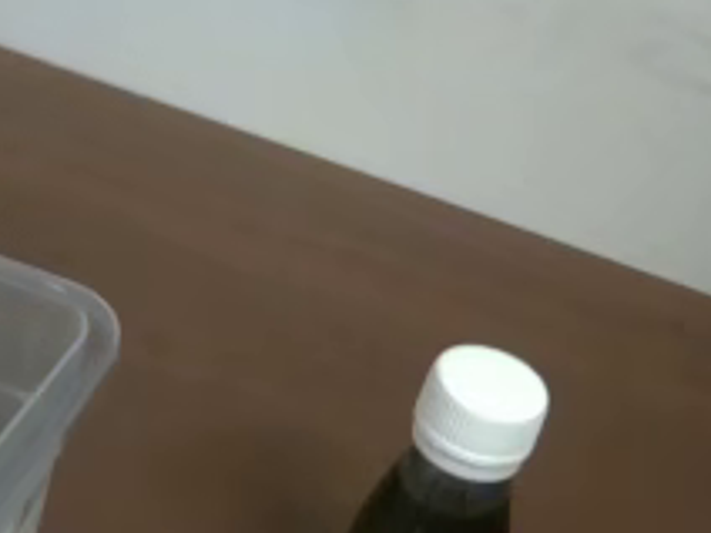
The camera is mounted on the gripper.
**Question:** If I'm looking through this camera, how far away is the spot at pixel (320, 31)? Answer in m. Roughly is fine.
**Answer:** It's 0.61 m away.

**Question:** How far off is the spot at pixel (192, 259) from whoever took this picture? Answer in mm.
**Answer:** It's roughly 502 mm from the lens.

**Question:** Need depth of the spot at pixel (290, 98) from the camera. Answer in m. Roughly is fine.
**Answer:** It's 0.63 m away.

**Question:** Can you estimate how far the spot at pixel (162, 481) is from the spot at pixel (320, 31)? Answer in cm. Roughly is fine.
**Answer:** Best guess: 32 cm.

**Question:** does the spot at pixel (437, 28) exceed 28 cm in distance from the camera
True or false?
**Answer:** True.

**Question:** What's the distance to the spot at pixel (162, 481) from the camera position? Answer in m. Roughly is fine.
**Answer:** 0.37 m.

